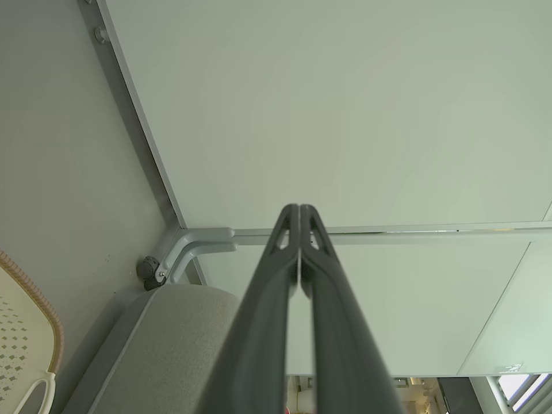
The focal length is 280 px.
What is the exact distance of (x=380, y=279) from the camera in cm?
102.1

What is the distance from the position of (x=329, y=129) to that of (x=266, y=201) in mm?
294

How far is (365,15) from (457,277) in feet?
2.984

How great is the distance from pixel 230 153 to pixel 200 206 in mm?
223

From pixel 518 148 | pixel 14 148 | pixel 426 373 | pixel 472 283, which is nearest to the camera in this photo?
pixel 14 148

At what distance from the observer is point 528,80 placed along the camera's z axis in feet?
1.914

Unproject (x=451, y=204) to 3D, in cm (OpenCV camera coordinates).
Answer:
(52.4, -0.6, 80.6)

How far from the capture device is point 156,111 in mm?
736

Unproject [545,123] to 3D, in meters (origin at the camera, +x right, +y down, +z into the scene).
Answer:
(0.670, -0.208, 0.635)

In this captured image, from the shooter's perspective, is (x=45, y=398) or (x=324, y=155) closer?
(x=45, y=398)

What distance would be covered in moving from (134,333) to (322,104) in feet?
2.214

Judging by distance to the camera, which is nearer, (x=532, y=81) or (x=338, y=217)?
(x=532, y=81)

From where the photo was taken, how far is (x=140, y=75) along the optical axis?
2.242 feet

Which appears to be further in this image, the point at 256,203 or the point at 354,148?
the point at 256,203

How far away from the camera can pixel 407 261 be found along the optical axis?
0.960 meters

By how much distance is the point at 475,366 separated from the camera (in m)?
1.316

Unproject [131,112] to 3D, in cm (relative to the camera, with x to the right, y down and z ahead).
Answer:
(-41.2, -27.0, 81.5)

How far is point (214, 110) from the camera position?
2.351 feet

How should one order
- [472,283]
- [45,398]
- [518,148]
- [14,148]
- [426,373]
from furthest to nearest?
[426,373] → [472,283] → [518,148] → [14,148] → [45,398]

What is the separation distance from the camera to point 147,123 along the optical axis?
29.81 inches

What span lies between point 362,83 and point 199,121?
1.375ft

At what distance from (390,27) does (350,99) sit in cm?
16.7

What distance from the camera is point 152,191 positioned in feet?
2.976
